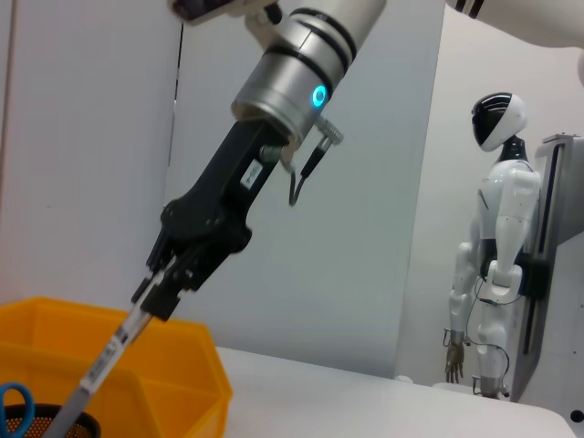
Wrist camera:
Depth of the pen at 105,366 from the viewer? 35.4 centimetres
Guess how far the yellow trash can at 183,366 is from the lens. 52.7 centimetres
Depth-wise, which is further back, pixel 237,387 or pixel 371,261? pixel 371,261
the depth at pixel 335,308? 85.9 centimetres
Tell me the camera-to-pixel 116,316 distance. 54.0 centimetres
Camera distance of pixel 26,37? 51.5 centimetres
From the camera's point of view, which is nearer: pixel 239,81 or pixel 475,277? pixel 239,81
